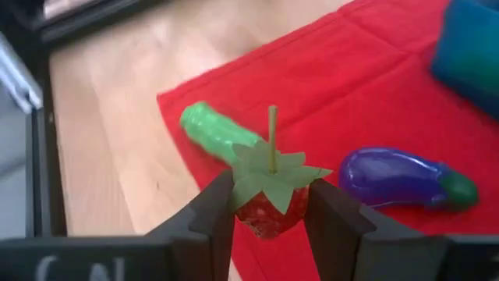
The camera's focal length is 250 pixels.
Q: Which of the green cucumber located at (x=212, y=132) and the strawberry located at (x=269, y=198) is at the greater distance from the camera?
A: the green cucumber
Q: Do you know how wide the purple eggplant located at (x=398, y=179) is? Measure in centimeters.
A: 3.1 cm
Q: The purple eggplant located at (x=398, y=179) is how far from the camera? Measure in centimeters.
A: 14.9 cm
